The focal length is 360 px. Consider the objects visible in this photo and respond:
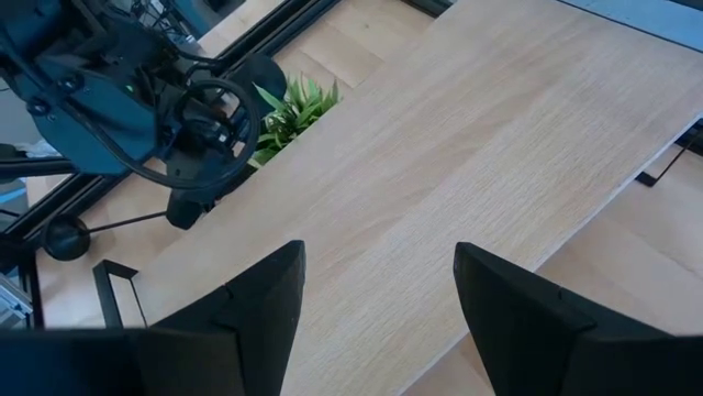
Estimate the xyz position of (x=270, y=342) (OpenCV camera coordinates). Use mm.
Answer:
(-17, 31, 75)

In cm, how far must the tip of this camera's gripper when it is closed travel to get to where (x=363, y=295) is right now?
12.5

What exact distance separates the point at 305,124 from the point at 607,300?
30.4 centimetres

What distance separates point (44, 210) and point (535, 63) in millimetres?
727

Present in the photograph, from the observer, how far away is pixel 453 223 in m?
0.23

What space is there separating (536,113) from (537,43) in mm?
65

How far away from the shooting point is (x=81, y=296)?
1.640ft

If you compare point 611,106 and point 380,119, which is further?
point 380,119

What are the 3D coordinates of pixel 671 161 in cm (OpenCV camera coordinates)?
(30.3, -3.3, 33.3)

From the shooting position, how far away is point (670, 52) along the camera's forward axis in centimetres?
22.8

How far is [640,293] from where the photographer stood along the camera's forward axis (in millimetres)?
298

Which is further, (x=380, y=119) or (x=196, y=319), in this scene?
(x=380, y=119)

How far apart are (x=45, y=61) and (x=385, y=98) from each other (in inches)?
8.81

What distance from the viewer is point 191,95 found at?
29.0cm

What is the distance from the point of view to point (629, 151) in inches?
8.31

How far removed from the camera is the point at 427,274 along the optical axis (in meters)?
0.22

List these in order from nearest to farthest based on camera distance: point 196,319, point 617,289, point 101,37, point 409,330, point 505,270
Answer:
point 196,319 < point 505,270 < point 409,330 < point 101,37 < point 617,289

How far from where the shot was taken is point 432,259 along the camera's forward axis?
222 mm

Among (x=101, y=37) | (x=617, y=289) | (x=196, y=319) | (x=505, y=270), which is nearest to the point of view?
(x=196, y=319)

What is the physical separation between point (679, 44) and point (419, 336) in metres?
0.25

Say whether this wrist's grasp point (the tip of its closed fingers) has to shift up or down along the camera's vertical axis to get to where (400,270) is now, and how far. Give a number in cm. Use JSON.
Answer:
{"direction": "down", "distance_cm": 2.8}

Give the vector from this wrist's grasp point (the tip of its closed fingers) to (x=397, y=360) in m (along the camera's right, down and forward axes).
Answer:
(0.016, 0.075, 0.093)

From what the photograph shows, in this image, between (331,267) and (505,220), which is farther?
(331,267)

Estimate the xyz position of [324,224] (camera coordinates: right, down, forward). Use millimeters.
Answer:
(-18, 20, 257)

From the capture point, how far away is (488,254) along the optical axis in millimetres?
96

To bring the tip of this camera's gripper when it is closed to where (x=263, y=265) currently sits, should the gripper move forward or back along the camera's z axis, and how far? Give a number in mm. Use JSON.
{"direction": "back", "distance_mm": 23}

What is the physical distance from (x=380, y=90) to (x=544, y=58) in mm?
122
